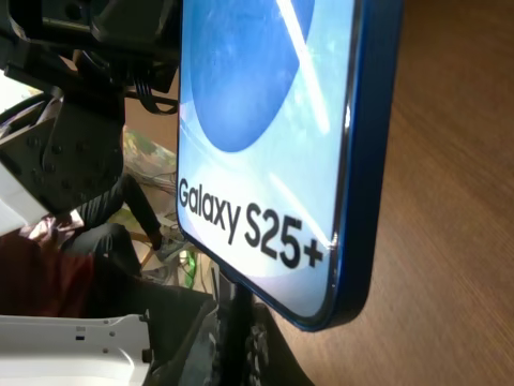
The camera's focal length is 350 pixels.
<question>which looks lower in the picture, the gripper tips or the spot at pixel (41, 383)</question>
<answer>the spot at pixel (41, 383)</answer>
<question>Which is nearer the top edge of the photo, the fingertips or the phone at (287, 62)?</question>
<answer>the phone at (287, 62)</answer>
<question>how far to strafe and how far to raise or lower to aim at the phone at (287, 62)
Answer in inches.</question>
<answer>right 0.3 and up 2.6</answer>
